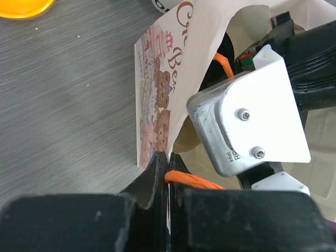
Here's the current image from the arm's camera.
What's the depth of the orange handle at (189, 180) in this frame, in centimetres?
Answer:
In this image, the depth of the orange handle at (189, 180) is roughly 9.3 cm.
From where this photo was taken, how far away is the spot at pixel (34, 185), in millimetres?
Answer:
Measured from the camera, the spot at pixel (34, 185) is 344 mm away.
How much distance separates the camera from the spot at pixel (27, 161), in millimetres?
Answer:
Along the camera's viewing axis, the spot at pixel (27, 161) is 336 mm out.
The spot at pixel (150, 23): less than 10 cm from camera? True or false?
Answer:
false
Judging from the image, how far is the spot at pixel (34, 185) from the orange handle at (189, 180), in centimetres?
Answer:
The estimated distance from the orange handle at (189, 180) to the spot at pixel (34, 185) is 34.1 cm.
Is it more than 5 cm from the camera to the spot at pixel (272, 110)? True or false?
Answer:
true
